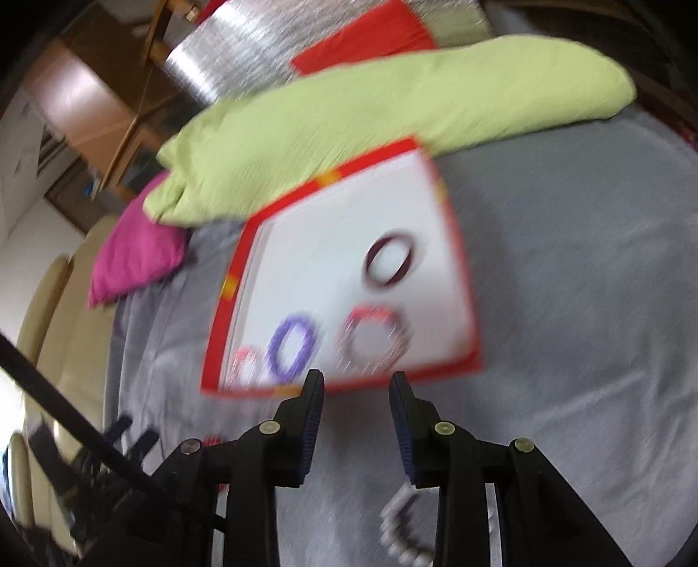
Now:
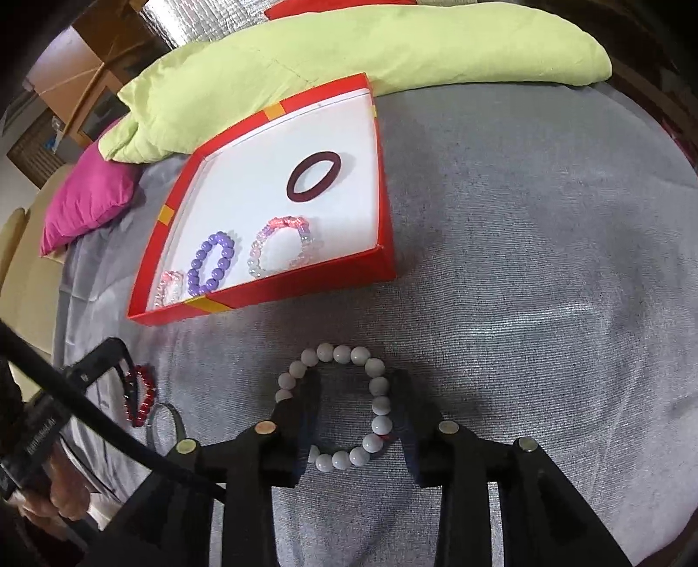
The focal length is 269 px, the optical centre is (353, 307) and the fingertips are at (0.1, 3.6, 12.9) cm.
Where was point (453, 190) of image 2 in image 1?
[526, 273]
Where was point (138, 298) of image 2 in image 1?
[210, 372]
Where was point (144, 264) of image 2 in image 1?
[212, 337]
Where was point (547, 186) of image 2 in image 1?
[604, 253]
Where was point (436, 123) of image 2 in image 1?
[495, 191]
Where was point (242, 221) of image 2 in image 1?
[320, 302]
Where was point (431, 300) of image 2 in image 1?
[513, 390]
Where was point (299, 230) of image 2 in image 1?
[385, 320]
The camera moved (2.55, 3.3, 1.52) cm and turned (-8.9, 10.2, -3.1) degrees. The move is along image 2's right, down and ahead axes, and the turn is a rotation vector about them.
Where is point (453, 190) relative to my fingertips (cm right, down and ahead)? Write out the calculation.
Same point in image 1: (526, 273)
Lens distortion: too large to triangulate
Depth: about 15.5 cm
Right of the camera: about 6.5 cm
Down from the camera: about -7.6 cm
Offset = (right, down, depth) - fingertips = (6.5, -7.6, 15.5) - (0.1, 3.6, 12.9) = (6.4, -11.2, 2.6) cm
Between the fingers? no
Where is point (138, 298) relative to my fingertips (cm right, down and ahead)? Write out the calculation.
Same point in image 1: (210, 372)
Lens distortion: too large to triangulate
Depth: about 21.9 cm
Right of the camera: about -23.1 cm
Down from the camera: about -1.0 cm
Offset = (right, down, depth) - fingertips = (-23.1, -1.0, 21.9) - (0.1, 3.6, 12.9) = (-23.2, -4.6, 9.0) cm
Between the fingers? no
